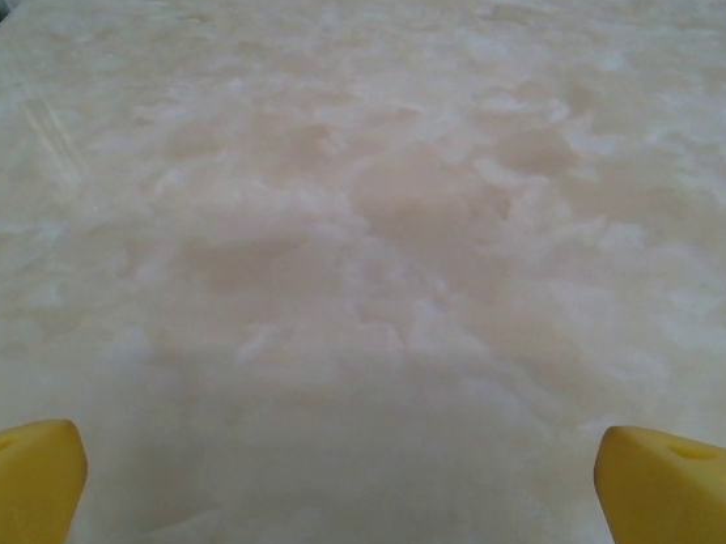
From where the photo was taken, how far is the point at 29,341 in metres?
0.188

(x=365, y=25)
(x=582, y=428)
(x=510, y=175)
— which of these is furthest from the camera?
(x=365, y=25)

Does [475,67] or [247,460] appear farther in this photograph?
[475,67]

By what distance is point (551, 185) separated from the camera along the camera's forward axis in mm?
237

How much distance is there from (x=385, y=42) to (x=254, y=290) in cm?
20.2

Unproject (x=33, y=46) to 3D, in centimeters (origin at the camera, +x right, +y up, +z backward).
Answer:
(-22.7, 15.6, -33.7)

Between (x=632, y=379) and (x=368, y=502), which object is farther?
(x=632, y=379)

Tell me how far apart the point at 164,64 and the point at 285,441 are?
25.9cm

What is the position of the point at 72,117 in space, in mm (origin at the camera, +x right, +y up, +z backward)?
(-166, 88, -281)

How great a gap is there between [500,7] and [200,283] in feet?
0.925

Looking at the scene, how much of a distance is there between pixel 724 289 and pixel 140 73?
0.322 meters

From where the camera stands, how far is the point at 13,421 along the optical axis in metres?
0.169

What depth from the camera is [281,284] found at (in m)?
0.204

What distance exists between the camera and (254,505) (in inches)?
5.99

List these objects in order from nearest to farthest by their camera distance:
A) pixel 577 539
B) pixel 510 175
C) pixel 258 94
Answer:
pixel 577 539 < pixel 510 175 < pixel 258 94

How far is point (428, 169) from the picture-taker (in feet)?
0.804

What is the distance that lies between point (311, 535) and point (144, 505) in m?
0.052

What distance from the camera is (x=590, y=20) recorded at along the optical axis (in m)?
0.334

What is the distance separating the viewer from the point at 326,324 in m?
0.192

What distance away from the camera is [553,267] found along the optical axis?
0.680ft

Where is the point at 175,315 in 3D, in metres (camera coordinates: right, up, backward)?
(-0.072, -0.017, -0.195)

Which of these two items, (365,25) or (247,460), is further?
(365,25)

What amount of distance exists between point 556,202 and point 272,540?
175mm
